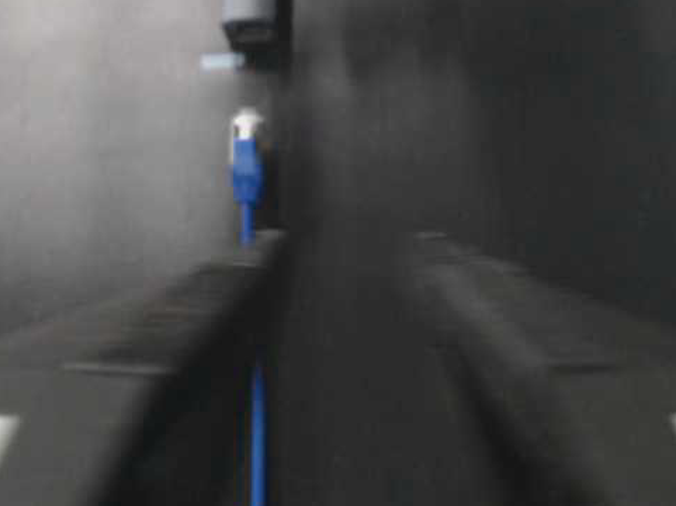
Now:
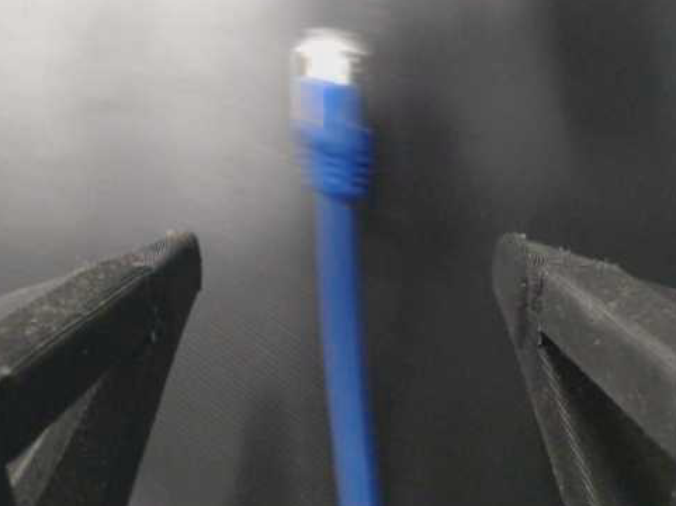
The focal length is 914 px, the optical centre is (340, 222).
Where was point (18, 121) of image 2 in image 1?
[60, 162]
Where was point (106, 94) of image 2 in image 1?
[114, 146]
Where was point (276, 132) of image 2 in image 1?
[217, 169]
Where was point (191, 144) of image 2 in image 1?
[166, 176]
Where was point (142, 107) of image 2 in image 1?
[136, 154]
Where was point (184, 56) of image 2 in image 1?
[162, 124]
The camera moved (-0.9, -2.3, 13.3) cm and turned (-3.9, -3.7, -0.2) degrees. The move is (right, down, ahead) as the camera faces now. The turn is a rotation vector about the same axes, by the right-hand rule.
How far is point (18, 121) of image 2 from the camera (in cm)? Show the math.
Same point in image 1: (60, 162)
Lens distortion: small
With the camera's turn undone = (60, 162) rotated by (3.9, 3.7, 0.2) degrees = (122, 100)
Parallax in x = 122 − 18 = 104 px
Pixels from centre = 122 − 340 = -218 px
Depth = (focal length × move right − pixels from centre × move ahead) / parallax = (914 × (-0.9) − (-218) × 13.3) / 104 = (-822.6 − (-2899.4)) / 104 = 2076.8 / 104 = 20.0 cm
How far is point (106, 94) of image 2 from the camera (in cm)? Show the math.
Same point in image 1: (114, 146)
Lens distortion: small
With the camera's turn undone = (114, 146) rotated by (3.9, 3.7, 0.2) degrees = (175, 84)
Parallax in x = 175 − 106 = 69 px
Pixels from centre = 175 − 340 = -165 px
Depth = (focal length × move right − pixels from centre × move ahead) / parallax = (914 × (-0.9) − (-165) × 13.3) / 69 = (-822.6 − (-2194.5)) / 69 = 1371.9 / 69 = 19.9 cm
